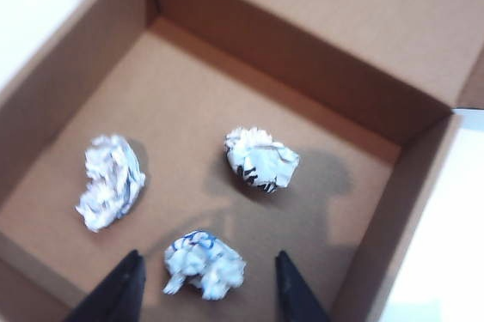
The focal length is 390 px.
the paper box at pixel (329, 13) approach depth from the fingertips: 15 cm.
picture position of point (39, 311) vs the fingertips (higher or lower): Lower.
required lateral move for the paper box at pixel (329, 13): Right.
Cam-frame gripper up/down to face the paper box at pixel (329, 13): Up.
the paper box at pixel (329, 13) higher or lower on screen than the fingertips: Higher.
